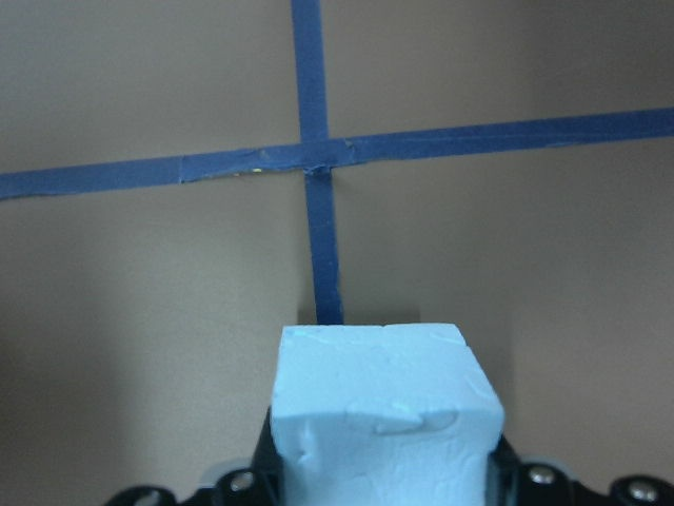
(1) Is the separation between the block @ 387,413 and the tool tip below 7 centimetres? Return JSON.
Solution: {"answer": true}
